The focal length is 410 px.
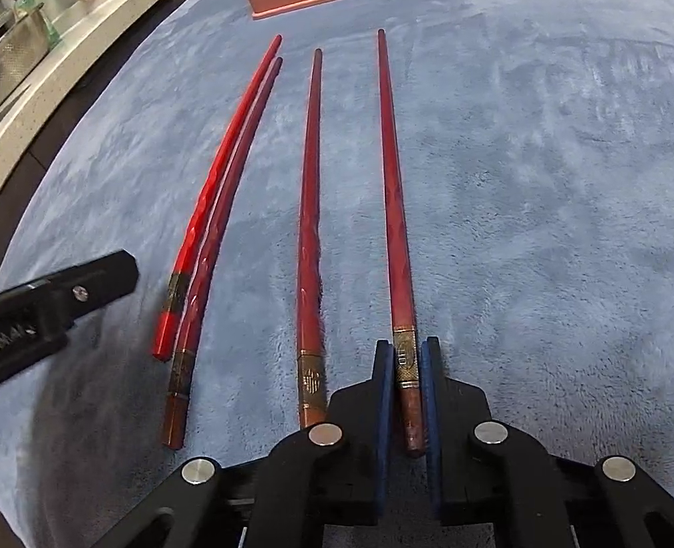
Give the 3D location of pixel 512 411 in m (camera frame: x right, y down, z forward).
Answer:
(0.049, 0.040, 0.106)

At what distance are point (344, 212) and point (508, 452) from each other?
11.9 cm

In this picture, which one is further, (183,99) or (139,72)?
(139,72)

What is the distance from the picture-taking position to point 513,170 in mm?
145

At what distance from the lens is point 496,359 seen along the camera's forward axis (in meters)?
0.116

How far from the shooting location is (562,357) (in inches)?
4.21

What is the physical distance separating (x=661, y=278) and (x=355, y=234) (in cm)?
11.3

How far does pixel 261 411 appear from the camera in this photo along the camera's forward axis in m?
0.137

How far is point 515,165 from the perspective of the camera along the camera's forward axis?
0.479ft

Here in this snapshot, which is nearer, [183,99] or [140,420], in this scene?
[140,420]

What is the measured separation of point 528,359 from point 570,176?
74 mm

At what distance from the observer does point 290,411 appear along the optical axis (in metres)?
0.133

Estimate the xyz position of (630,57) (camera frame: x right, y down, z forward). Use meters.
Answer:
(0.148, -0.113, 0.151)

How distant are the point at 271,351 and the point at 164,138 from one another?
193 mm

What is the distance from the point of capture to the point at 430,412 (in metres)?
0.088

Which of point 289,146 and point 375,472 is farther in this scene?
point 289,146

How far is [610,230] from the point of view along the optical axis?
11.8 centimetres

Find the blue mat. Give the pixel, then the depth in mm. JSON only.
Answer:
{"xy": [641, 204], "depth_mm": 117}
